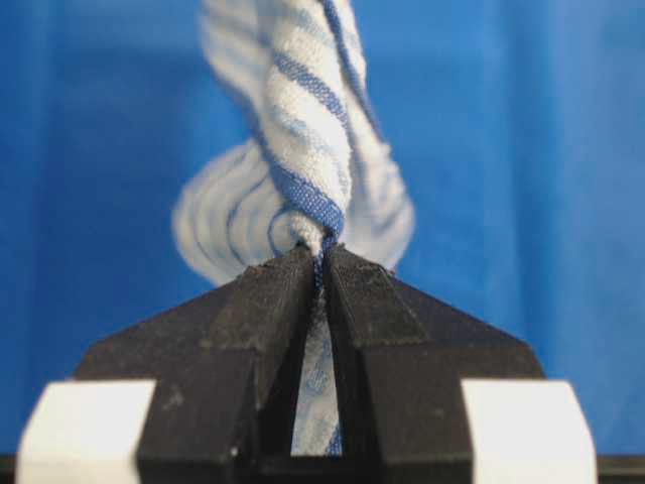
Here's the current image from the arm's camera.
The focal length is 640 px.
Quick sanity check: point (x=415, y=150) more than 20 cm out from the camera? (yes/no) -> Yes
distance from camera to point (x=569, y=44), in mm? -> Approx. 412 mm
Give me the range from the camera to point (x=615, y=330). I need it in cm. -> Approx. 36.8 cm
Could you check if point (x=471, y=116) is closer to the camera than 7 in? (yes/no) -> No
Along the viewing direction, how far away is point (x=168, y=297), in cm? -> Approx. 38.2 cm
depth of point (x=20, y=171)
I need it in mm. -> Approx. 403 mm
